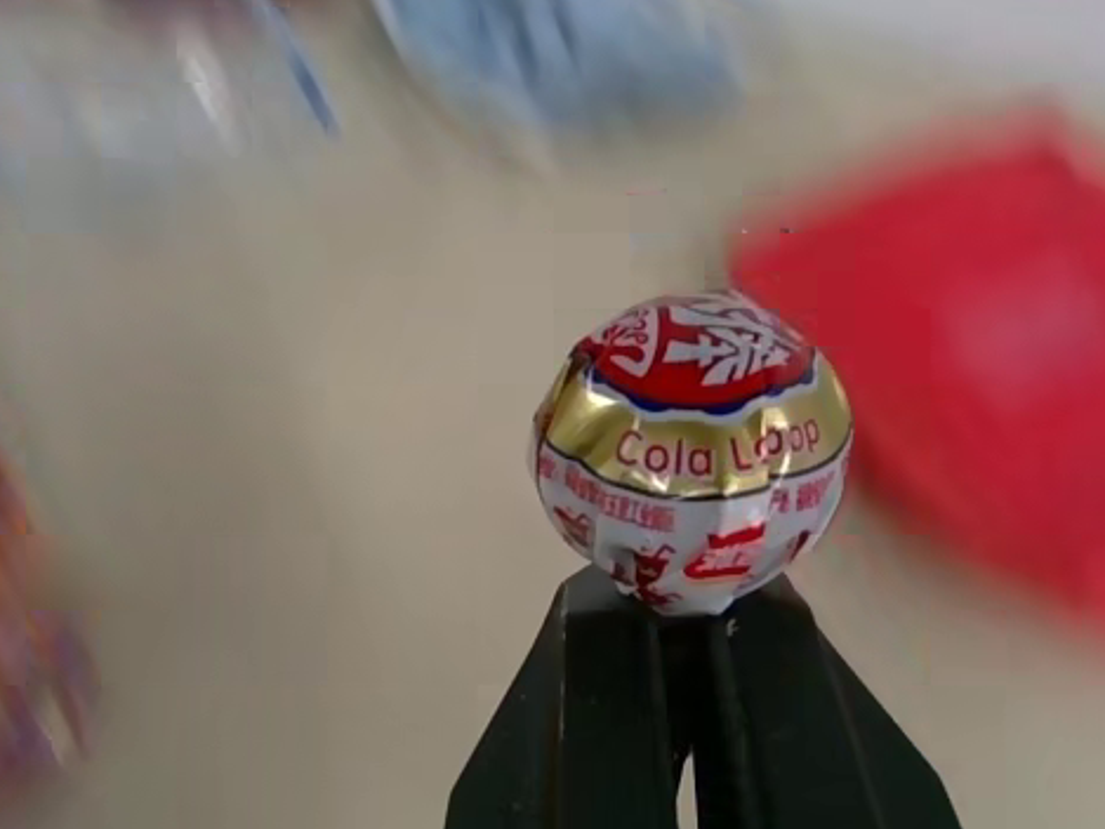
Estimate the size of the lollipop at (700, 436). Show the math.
True size ≈ 2.6 cm
Edge pixels: (594, 563), (792, 327)
Size in the image = √((792 - 594)² + (563 - 327)²) = 308 px
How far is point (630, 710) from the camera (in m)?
0.068
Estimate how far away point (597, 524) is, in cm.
7.4
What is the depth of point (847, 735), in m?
0.067
